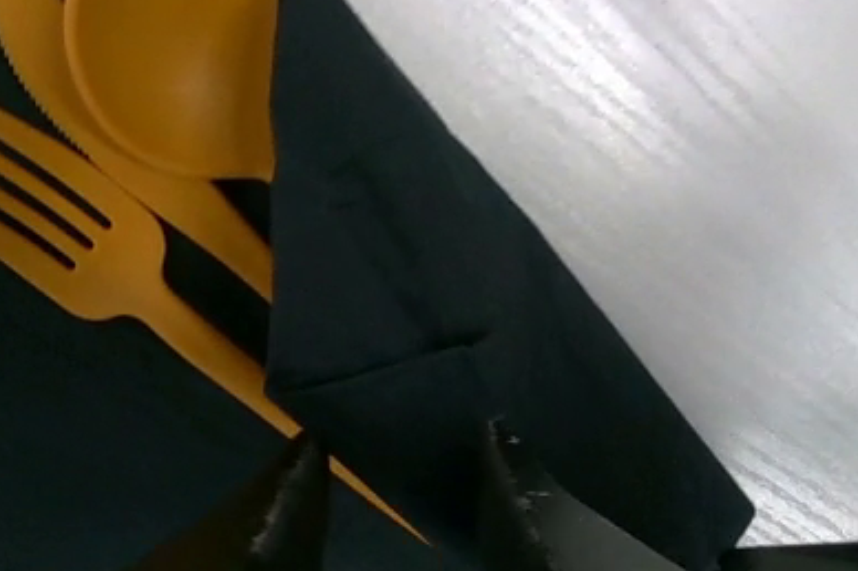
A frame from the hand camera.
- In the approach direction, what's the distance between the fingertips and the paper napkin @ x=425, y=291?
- 20 mm
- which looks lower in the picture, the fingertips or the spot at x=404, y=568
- the spot at x=404, y=568
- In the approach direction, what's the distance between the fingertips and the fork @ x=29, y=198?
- 25 mm
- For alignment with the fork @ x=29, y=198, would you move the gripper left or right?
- left
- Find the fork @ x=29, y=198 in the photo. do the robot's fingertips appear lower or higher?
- lower
